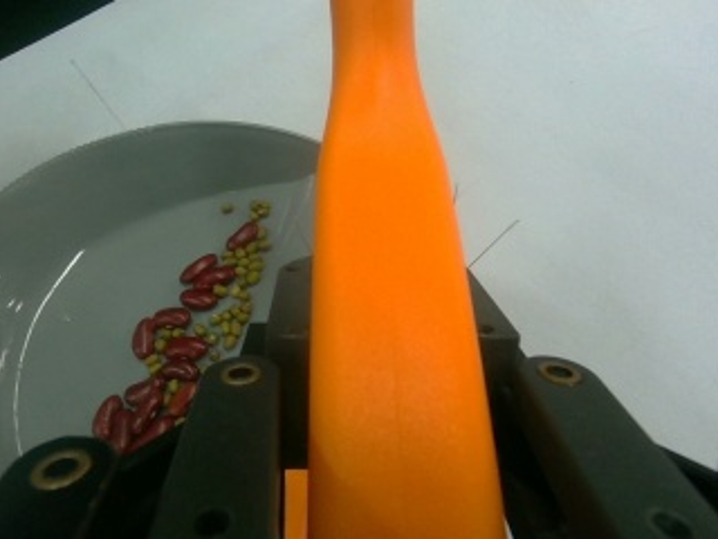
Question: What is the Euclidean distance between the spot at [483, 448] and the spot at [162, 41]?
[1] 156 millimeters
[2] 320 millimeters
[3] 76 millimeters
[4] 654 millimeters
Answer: [2] 320 millimeters

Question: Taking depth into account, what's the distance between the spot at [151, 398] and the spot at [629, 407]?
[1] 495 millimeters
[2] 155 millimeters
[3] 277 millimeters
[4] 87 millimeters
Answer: [2] 155 millimeters

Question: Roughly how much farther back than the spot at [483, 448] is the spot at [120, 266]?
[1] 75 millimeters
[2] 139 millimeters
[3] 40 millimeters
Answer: [2] 139 millimeters

